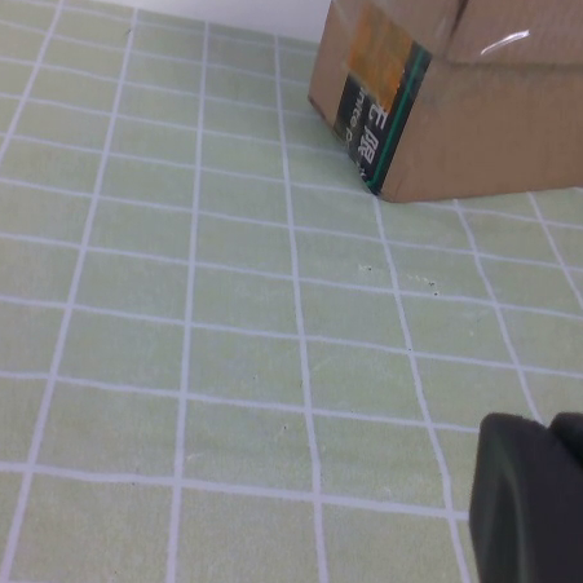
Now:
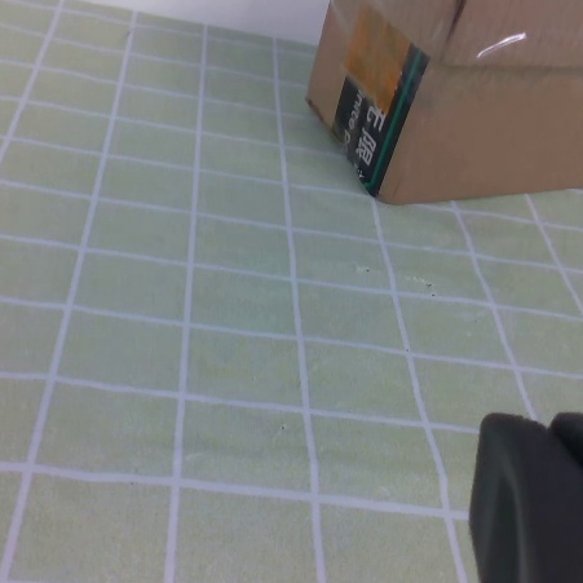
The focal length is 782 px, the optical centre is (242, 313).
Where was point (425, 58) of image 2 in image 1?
[428, 56]
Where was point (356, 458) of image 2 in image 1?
[358, 458]
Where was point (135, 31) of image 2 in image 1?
[136, 29]
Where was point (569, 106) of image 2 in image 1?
[572, 104]
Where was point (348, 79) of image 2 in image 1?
[350, 77]
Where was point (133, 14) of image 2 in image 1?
[134, 12]
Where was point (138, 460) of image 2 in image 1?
[140, 460]
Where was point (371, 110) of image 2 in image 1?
[373, 108]
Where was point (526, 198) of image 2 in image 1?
[529, 196]
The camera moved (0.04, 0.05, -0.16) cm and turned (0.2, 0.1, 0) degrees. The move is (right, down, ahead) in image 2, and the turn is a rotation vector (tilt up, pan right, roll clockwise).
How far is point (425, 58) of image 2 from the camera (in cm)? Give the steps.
Match in image 1: (428, 56)
Lens distortion: small
Corrected for the turn = (428, 56) rotated by (-0.2, -0.1, 0) degrees = (426, 59)
Shift in x = 426 - 425 = 1 px, too small to triangulate
Depth: about 36.5 cm
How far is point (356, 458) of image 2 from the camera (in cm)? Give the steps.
Match in image 1: (358, 458)
Lens distortion: small
Corrected for the turn = (358, 458) rotated by (-0.2, -0.1, 0) degrees = (357, 461)
Shift in y = 461 - 458 = 3 px, too small to triangulate
Depth: about 28.4 cm
